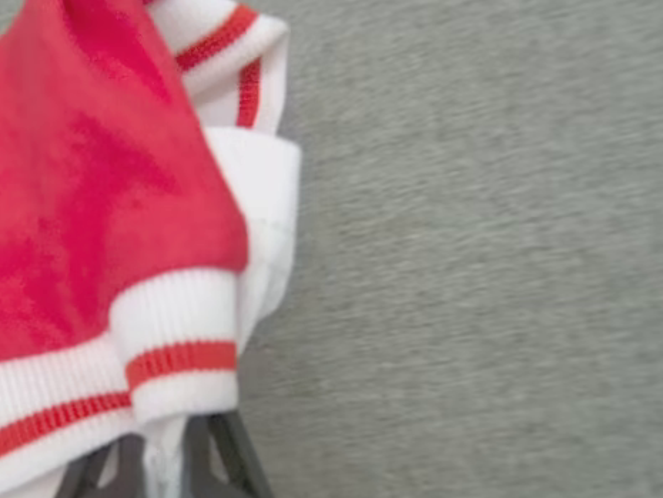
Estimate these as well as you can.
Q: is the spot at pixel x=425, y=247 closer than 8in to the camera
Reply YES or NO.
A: YES
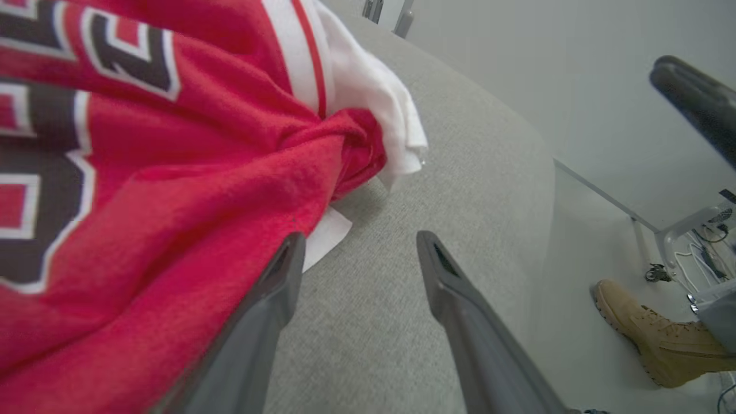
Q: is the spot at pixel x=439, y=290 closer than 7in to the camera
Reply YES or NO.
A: YES
